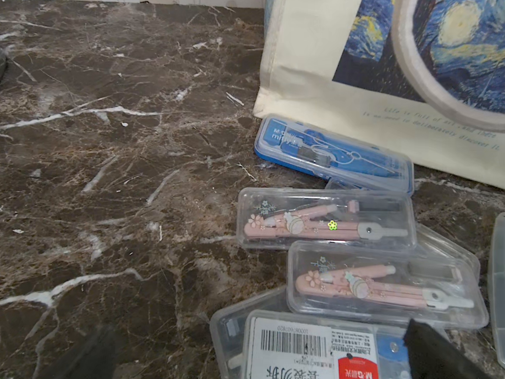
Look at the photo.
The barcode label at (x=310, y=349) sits 0.090 m from the gripper's fingertips.
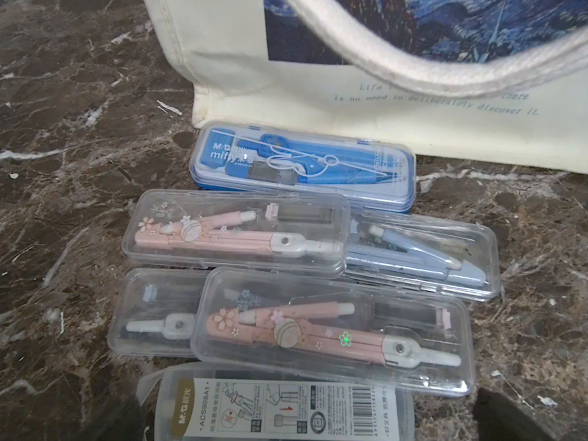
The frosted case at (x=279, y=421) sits 0.078 m from the gripper's fingertips.
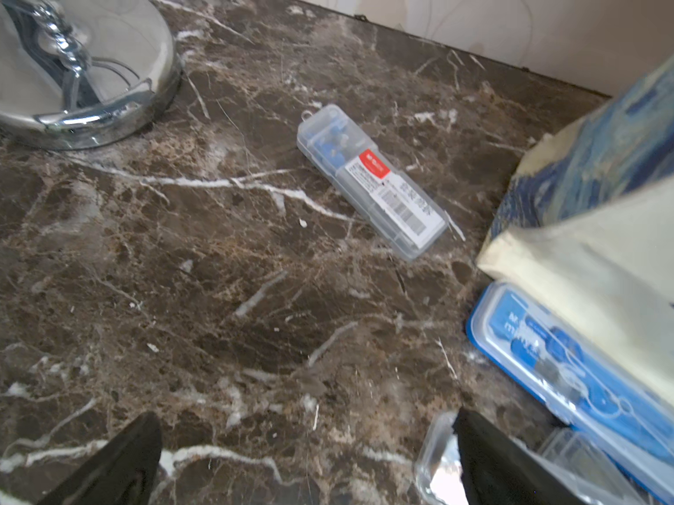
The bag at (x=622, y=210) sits 0.163 m from the gripper's fingertips.
